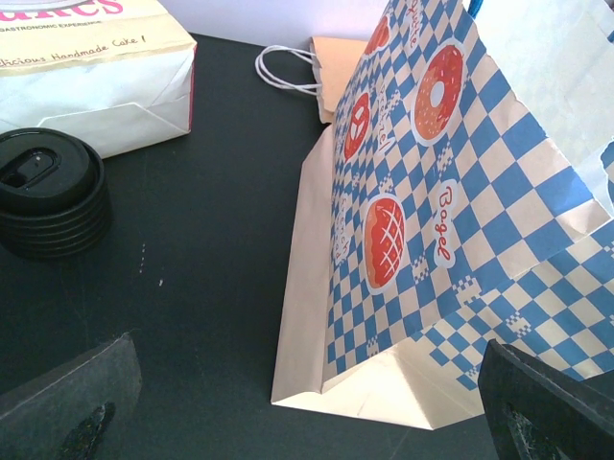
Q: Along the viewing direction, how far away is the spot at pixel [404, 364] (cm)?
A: Roughly 29.3 centimetres.
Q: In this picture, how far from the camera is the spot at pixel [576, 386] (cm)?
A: About 7.0 centimetres from the camera.
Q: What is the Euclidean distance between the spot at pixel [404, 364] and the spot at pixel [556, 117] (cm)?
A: Looks like 20.9 centimetres.
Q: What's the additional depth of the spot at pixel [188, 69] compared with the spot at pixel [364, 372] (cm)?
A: 6.3 centimetres farther.
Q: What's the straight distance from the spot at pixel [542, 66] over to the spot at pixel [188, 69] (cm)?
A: approx 30.3 centimetres
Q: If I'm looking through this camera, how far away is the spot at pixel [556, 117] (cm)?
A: 25.4 centimetres, roughly.
